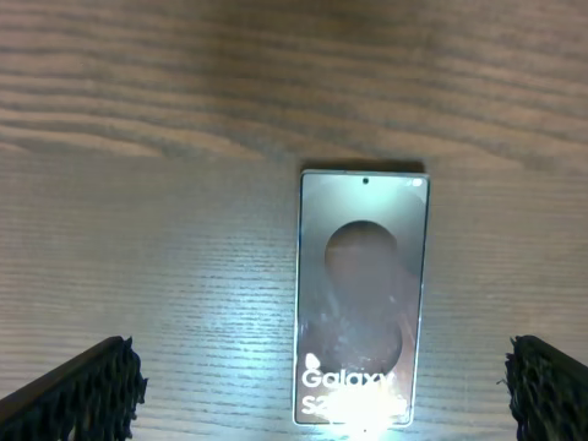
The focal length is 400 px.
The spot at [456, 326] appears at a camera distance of 25.3 cm.
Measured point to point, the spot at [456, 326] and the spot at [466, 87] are 15.0 cm apart.
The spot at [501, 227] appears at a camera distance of 24.3 cm.
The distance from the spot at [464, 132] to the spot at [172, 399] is 24.8 cm.
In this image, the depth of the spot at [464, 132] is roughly 23.4 cm.
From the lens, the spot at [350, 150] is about 23.5 cm away.
